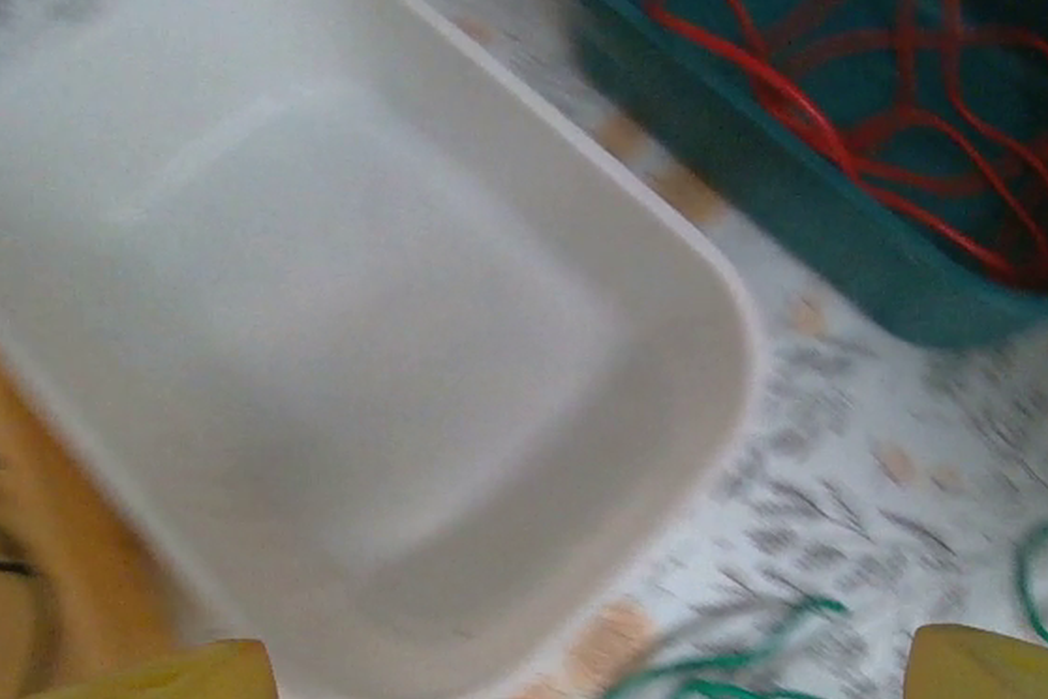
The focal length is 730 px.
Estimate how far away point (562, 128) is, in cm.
22.2
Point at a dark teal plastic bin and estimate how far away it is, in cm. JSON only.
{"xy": [870, 233], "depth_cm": 22.2}
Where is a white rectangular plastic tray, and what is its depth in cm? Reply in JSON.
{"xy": [346, 327], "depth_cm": 26.9}
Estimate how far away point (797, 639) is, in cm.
24.1
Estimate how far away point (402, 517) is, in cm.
24.8
